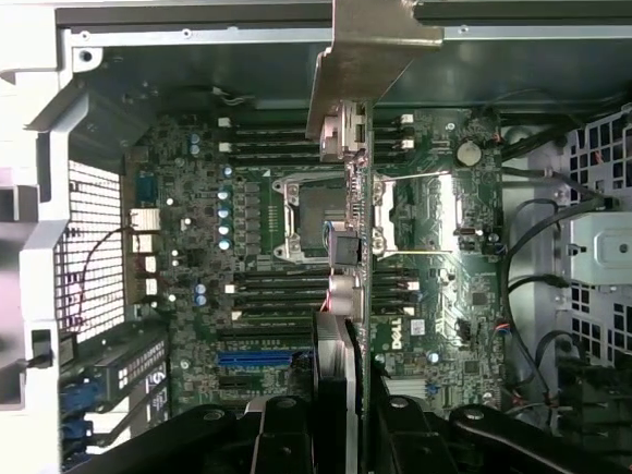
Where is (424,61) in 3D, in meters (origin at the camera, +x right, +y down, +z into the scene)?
(0.066, -0.107, 0.260)

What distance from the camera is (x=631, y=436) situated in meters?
0.29

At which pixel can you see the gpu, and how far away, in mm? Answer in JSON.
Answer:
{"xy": [341, 301], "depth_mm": 144}

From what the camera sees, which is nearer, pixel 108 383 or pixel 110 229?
pixel 108 383

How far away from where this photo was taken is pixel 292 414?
100 millimetres

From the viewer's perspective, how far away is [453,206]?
1.013ft

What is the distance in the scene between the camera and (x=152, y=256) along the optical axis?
0.34 metres

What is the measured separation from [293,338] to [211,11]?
247mm

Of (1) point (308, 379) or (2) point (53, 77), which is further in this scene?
(2) point (53, 77)

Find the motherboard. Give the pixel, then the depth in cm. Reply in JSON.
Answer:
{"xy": [242, 301], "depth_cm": 35.1}

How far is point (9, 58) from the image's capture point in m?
0.21

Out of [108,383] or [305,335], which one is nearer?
[108,383]

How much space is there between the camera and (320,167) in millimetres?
358

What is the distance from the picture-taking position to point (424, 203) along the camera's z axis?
0.36m

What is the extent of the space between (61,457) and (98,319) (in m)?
0.09

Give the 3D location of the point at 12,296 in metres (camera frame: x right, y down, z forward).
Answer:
(-0.267, 0.053, 0.374)

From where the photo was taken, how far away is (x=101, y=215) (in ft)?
0.96

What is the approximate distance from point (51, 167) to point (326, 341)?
185 millimetres

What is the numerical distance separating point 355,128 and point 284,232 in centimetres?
23.8
